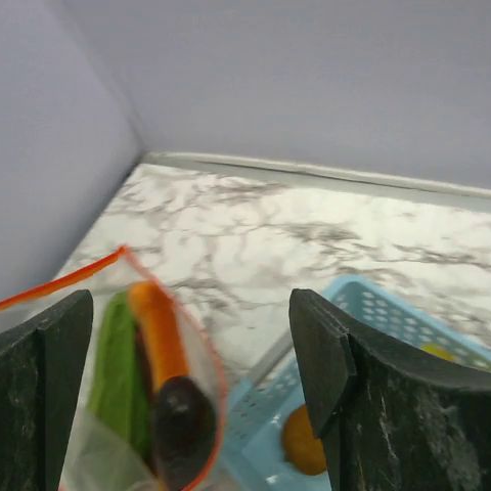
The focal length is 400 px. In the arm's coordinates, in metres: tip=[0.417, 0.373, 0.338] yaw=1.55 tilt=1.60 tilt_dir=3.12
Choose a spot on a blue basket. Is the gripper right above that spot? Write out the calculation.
Blue basket: at (259, 411)
Spot straight below the gripper: (317, 473)
Gap right in the image ≈ -0.042 m
Gap up in the image ≈ 0.051 m
Image right, in the arm's axes = (cos(yaw), sin(yaw)) = (cos(1.55), sin(1.55)) = (0.021, 1.000)
Image up, in the arm's axes = (-sin(yaw), cos(yaw)) = (-1.000, 0.021)
Move = gap right × image right + gap up × image up = -0.042 × (0.021, 1.000) + 0.051 × (-1.000, 0.021) = (-0.052, -0.041) m
Target = tip + move = (0.417, 0.373) + (-0.052, -0.041) = (0.365, 0.332) m
Length of the move = √((-0.052)² + (-0.041)²) = 0.066 m
Lined up (within 0.02 m)? 0.066 ≥ 0.02, so no
